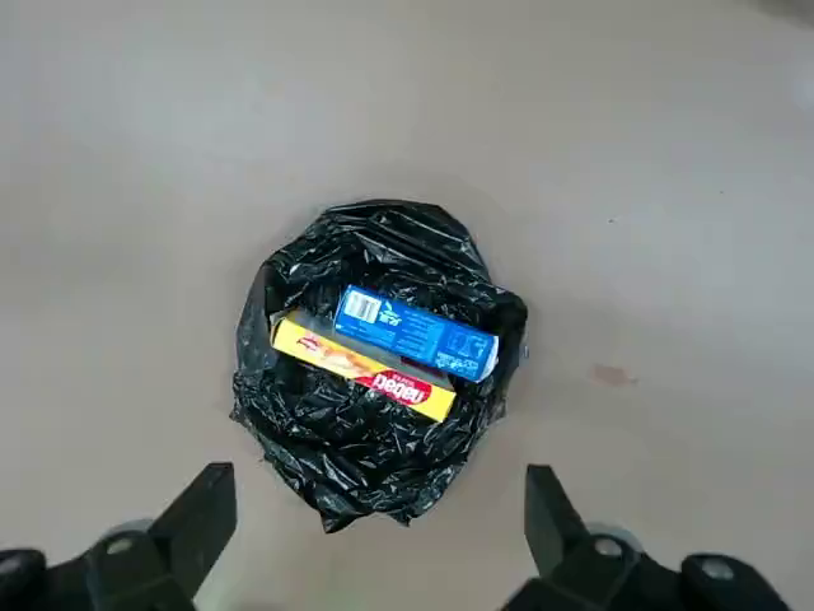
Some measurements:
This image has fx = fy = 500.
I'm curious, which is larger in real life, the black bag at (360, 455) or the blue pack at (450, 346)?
the black bag
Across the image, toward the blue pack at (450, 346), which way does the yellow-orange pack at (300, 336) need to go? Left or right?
right
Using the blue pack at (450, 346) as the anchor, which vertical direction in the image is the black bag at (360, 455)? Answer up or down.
down
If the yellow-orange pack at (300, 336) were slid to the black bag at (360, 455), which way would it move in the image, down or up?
down
